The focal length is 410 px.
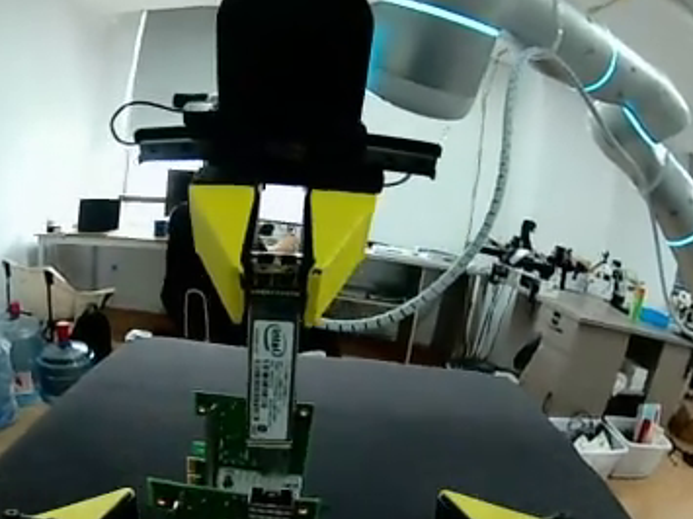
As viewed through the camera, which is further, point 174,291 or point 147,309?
point 147,309

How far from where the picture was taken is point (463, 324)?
8.987ft

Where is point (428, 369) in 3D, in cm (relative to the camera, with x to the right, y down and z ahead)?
(14.5, 18.5, 68.5)

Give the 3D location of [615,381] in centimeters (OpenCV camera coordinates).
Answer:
(145.6, 54.1, 177.3)

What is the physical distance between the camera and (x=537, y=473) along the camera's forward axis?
0.404 metres

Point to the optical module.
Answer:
(270, 375)

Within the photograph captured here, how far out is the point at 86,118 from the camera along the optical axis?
8.715 ft

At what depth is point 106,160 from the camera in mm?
2844

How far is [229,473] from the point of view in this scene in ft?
0.652

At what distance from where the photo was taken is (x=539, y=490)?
14.49 inches

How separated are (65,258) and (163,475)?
3.004 meters

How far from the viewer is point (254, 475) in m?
0.200

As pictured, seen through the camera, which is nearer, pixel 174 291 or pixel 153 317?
pixel 174 291

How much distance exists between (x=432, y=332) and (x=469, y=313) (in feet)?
1.670

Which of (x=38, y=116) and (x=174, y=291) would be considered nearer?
(x=174, y=291)

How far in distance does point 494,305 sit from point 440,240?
0.735 meters

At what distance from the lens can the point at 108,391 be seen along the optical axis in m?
0.439

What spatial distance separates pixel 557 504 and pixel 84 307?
2.161 metres
